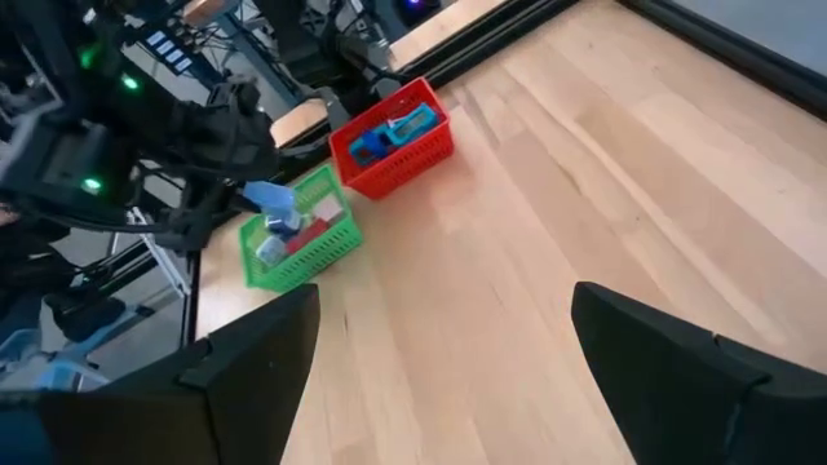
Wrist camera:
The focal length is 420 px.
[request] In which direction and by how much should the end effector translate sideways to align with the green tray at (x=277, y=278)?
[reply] Estimate: 0.172 meters to the left.
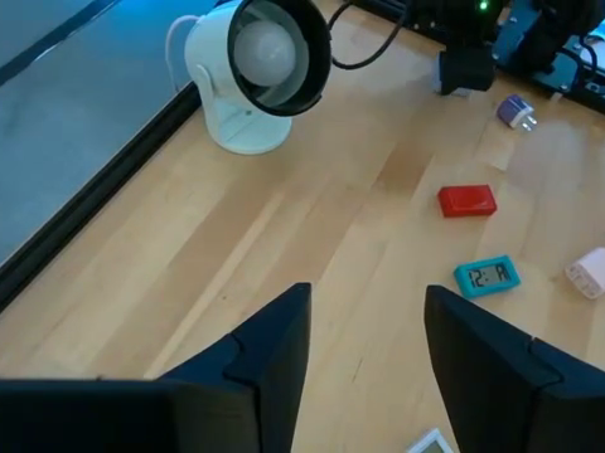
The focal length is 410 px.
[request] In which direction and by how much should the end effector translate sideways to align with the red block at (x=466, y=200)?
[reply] Estimate: 0.151 meters to the right.
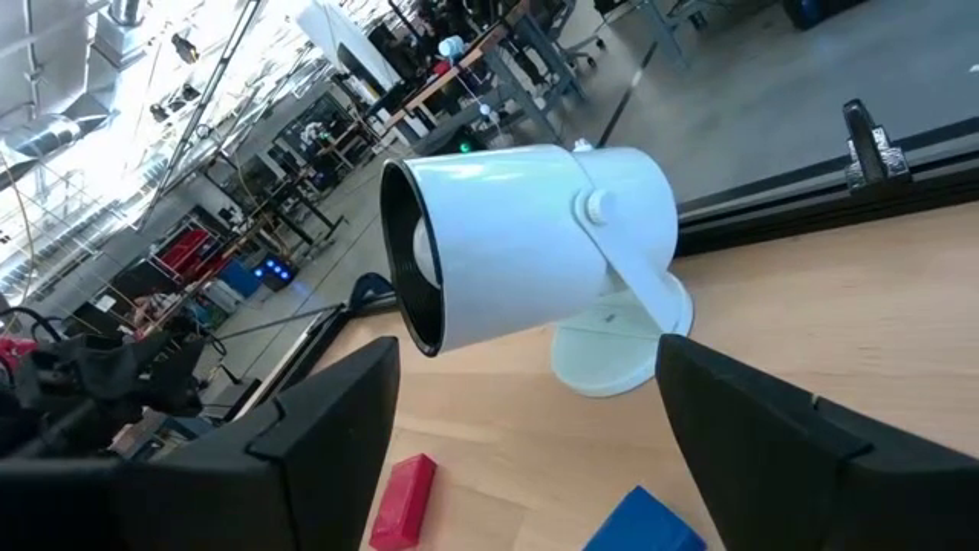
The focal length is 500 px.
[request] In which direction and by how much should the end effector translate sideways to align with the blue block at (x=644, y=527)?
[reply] Estimate: 0.059 meters to the right.
